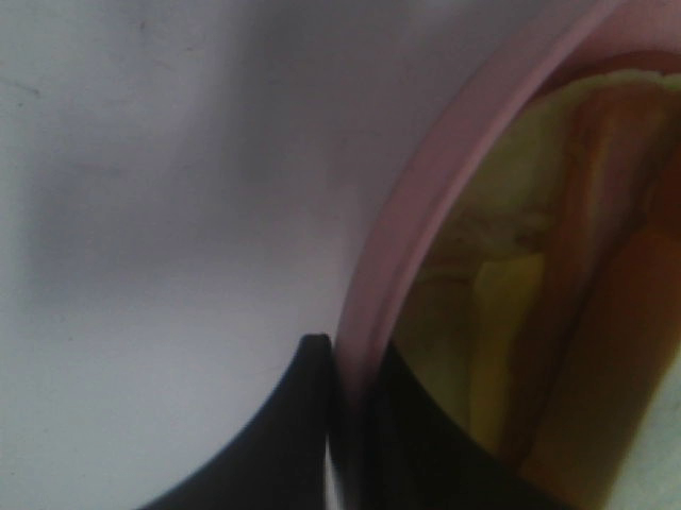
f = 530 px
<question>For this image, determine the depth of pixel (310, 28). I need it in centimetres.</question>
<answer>15.5</answer>
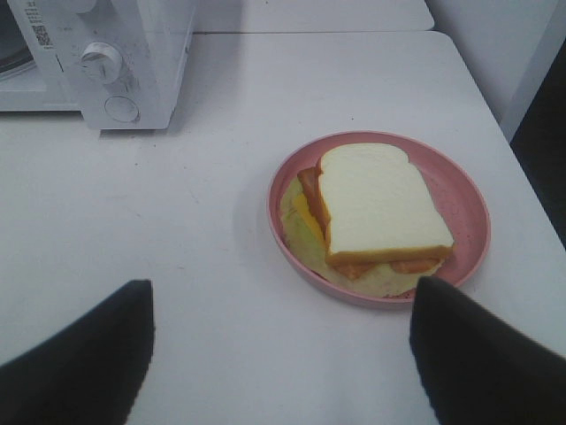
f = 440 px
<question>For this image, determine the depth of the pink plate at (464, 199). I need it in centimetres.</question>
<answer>44.7</answer>
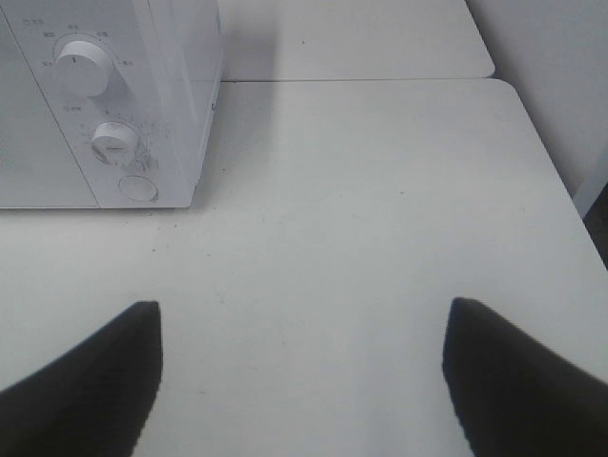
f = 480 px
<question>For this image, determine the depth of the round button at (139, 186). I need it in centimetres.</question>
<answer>46.1</answer>
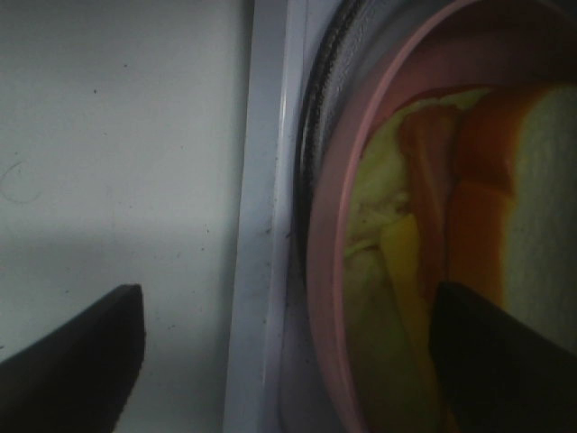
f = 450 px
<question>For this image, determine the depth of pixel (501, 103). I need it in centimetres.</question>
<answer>16.1</answer>
